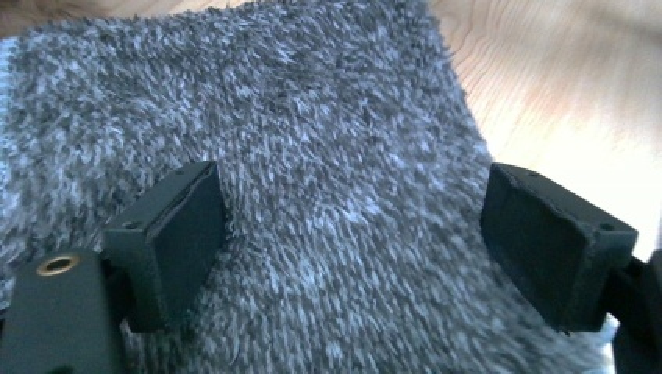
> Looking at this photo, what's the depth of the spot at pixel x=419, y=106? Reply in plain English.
The spot at pixel x=419, y=106 is at a depth of 108 millimetres.
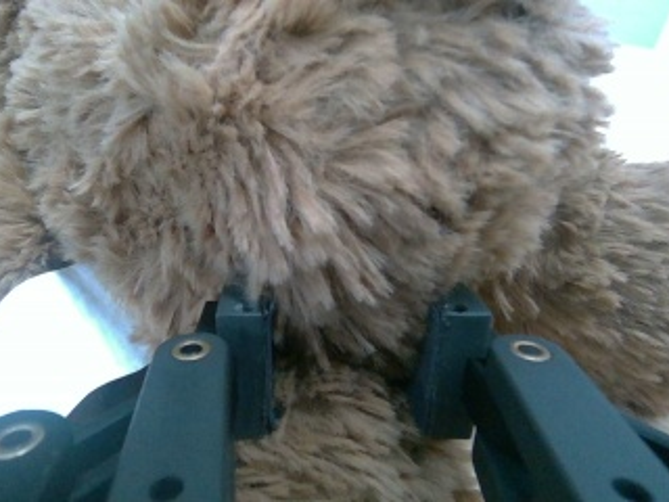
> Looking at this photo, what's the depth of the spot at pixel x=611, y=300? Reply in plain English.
The spot at pixel x=611, y=300 is at a depth of 96 millimetres.
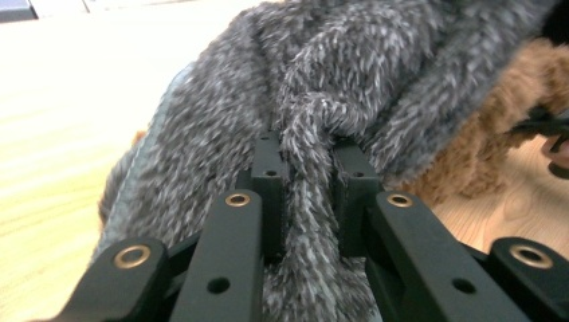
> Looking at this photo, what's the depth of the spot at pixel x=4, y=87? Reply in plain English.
The spot at pixel x=4, y=87 is at a depth of 276 millimetres.
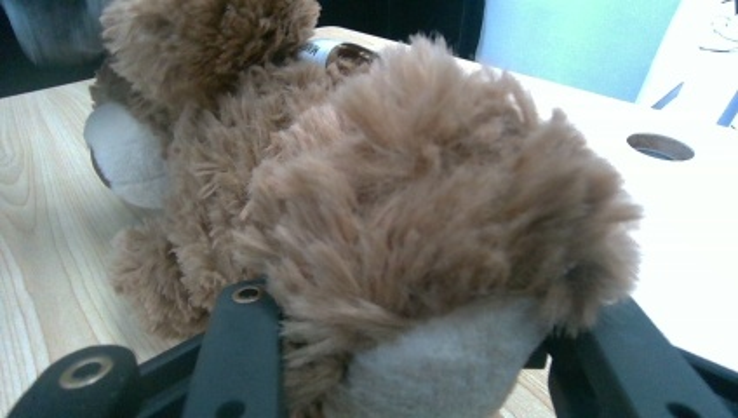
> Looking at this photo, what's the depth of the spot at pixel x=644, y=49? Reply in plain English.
The spot at pixel x=644, y=49 is at a depth of 1406 millimetres.
